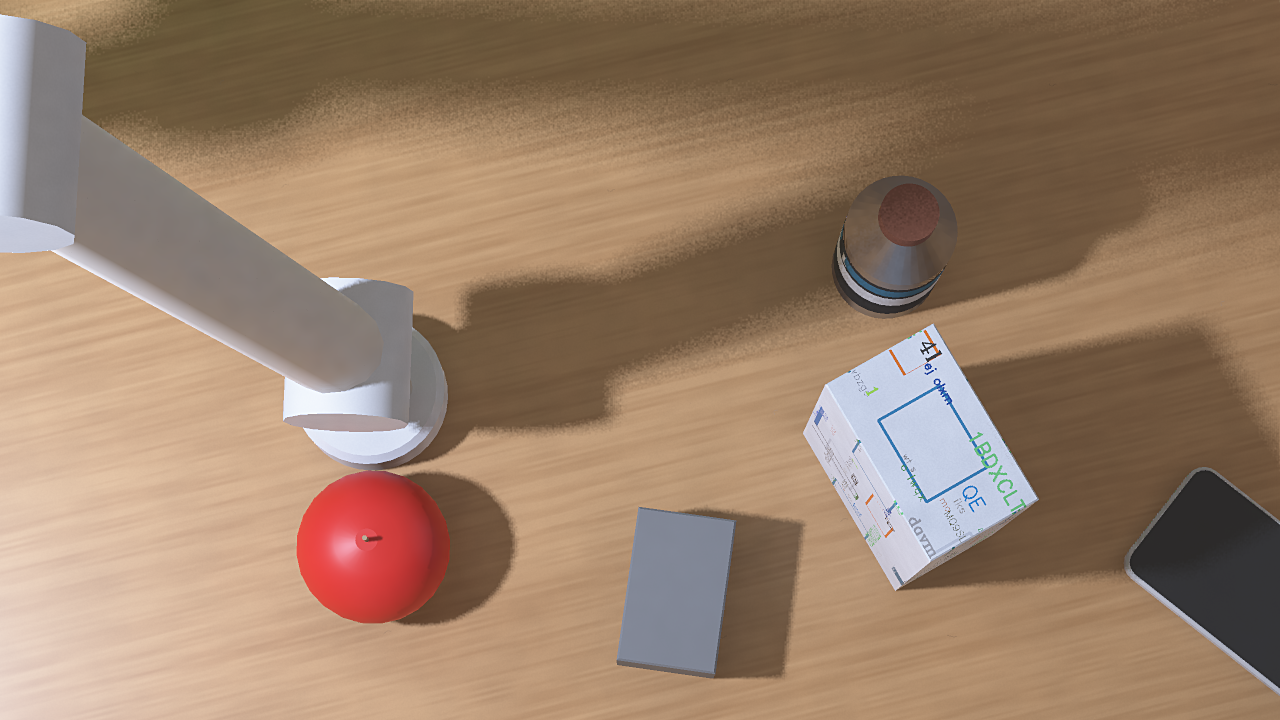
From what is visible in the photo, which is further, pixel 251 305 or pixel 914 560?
pixel 914 560

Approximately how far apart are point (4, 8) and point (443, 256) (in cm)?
28.9

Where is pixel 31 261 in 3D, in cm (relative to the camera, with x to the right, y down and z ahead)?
(-34.0, -5.5, 143.3)

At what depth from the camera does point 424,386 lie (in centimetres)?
138.6

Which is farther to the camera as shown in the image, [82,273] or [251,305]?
[82,273]

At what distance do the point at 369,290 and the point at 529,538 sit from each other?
0.206m

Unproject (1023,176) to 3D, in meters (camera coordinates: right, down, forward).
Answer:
(0.216, -0.103, 1.443)

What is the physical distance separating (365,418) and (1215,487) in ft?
1.551

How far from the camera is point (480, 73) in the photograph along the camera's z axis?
1452 millimetres

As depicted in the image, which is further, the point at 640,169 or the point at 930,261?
the point at 640,169

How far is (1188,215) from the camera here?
1440 millimetres

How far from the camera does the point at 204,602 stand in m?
1.400

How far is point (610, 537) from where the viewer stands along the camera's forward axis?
140.7 cm

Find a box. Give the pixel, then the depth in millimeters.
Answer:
[916,457], 1248 millimeters

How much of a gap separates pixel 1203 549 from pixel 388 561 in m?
0.443

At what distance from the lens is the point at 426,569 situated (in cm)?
134.3

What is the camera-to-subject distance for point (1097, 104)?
1451 mm

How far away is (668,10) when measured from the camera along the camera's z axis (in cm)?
145.9
